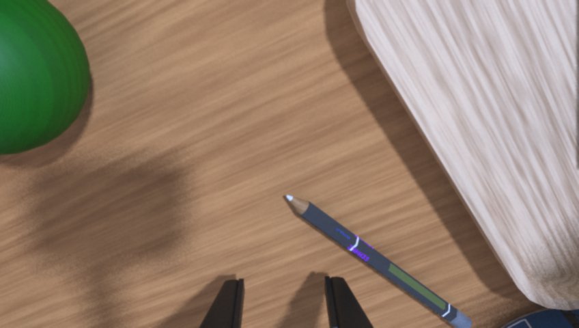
> What's the approach-axis offset to point 343,149 from the fingertips in centimetres?
The fingertips would draw even with point 343,149 after a forward move of 1.3 cm.
> How far am I from the pencil at 379,262, measured at the fingertips in centimetres?
The gap from the gripper tips to the pencil at 379,262 is around 4.2 cm.
> Figure out the distance from the fingertips to point 235,97. Measure in centimetres.
The distance from the fingertips to point 235,97 is 8.0 cm.
> Report the horizontal and vertical correction that brings the gripper in line with point 337,153. Measure in centimetres.
Relative to where the gripper currently aims, point 337,153 lies 2.1 cm to the right and 5.4 cm up.
> How far is point 343,149 laterally from where the fingertips are in centimetres?
The lateral shift required before the jaws line up with point 343,149 is 2.4 cm to the right.
